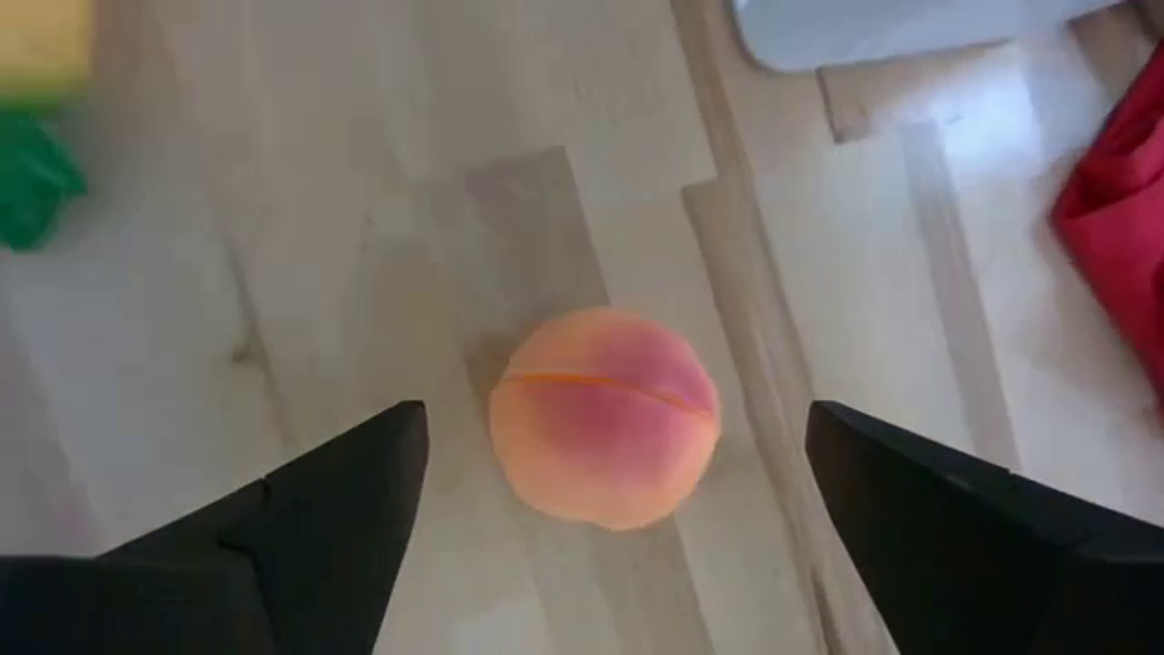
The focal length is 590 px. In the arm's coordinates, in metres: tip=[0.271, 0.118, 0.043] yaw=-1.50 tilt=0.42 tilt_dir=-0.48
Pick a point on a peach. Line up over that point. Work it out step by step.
Peach: at (604, 417)
Going straight down, the gripper lands at: (613, 414)
Gap right in the picture ~ -0.002 m
Gap up in the picture ~ -0.001 m
Picture right, in the arm's axes = (cos(yaw), sin(yaw)) = (cos(-1.50), sin(-1.50)) = (0.071, -0.997)
Picture up, in the arm's axes = (-sin(yaw), cos(yaw)) = (0.997, 0.071)
Move = gap right * picture right + gap up * picture up = -0.002 * (0.071, -0.997) + (-0.001) * (0.997, 0.071) = (-0.001, 0.002) m
Goal = tip + move = (0.271, 0.118) + (-0.001, 0.002) = (0.270, 0.120) m
Distance to move = sqrt((-0.001)**2 + 0.002**2) = 0.002 m
Lined up before moving (within 0.02 m)? 0.002 < 0.02, so yes
